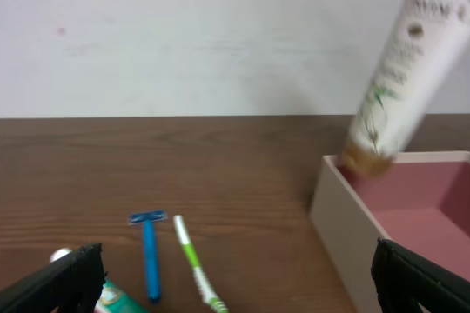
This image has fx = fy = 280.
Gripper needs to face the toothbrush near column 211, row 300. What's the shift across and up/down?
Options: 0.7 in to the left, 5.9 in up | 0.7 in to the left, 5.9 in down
0.7 in to the left, 5.9 in down
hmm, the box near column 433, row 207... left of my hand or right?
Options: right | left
right
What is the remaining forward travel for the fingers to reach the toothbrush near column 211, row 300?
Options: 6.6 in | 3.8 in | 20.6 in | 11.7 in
3.8 in
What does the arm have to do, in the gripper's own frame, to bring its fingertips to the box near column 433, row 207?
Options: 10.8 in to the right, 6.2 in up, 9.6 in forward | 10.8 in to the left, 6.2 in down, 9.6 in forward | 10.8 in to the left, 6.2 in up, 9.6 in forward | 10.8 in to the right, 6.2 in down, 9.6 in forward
10.8 in to the right, 6.2 in down, 9.6 in forward
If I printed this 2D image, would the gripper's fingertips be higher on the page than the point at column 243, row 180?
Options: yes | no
no
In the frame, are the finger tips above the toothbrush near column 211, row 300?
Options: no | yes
yes
